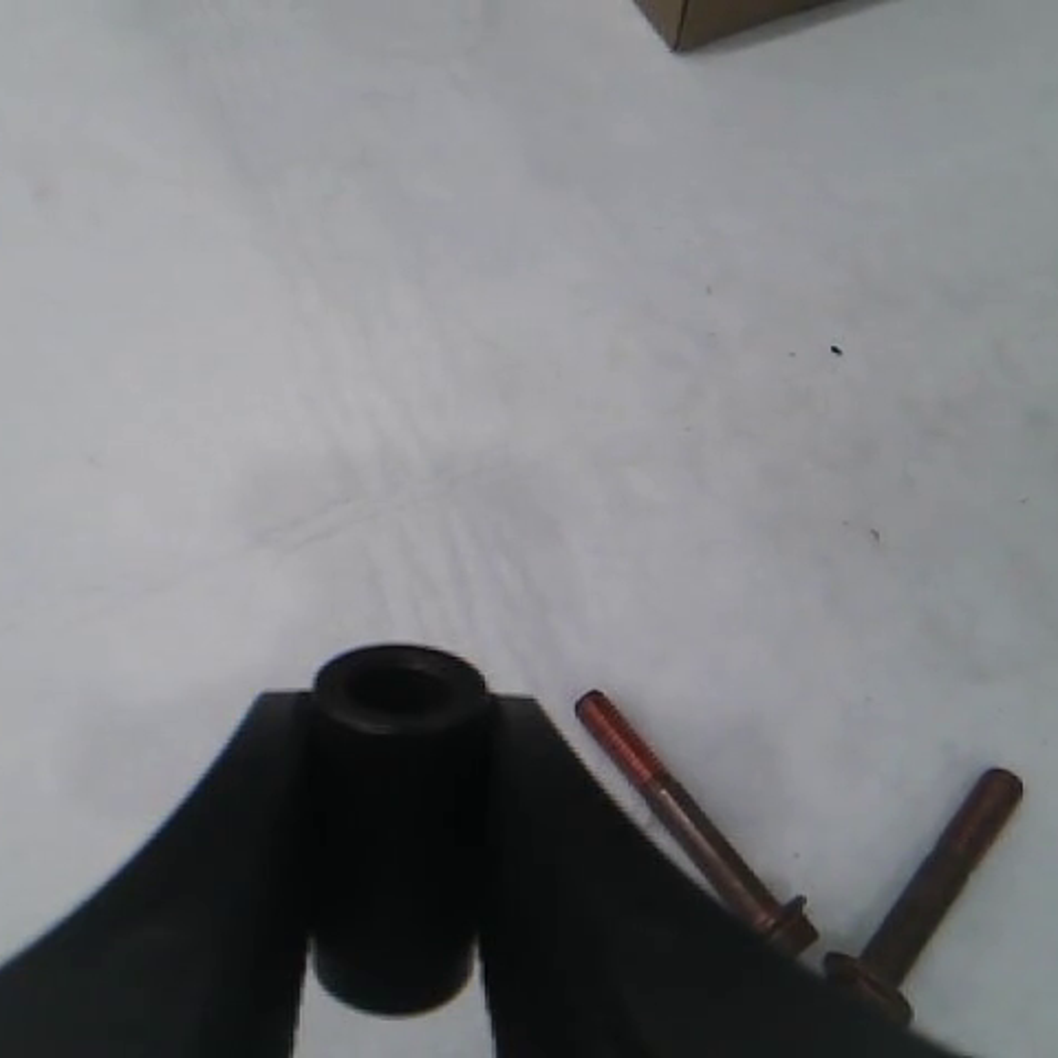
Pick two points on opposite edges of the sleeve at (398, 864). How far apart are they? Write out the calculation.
Real size ≈ 3.7 cm
Edges: (392, 1015), (408, 647)
Apparent size = √((408 - 392)² + (1015 - 647)²) = 368 px
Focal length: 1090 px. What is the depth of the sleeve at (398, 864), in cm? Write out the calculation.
Distance from the camera = focal length · real size / apparent size = 1090 · 3.7 / 368 = 11.0 cm
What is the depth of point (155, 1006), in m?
0.06
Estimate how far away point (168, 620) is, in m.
0.30
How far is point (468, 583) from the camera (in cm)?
30.1
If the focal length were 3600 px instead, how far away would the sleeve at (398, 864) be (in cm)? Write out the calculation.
Distance from the camera = focal length · real size / apparent size = 3600 · 3.7 / 368 = 36.2 cm
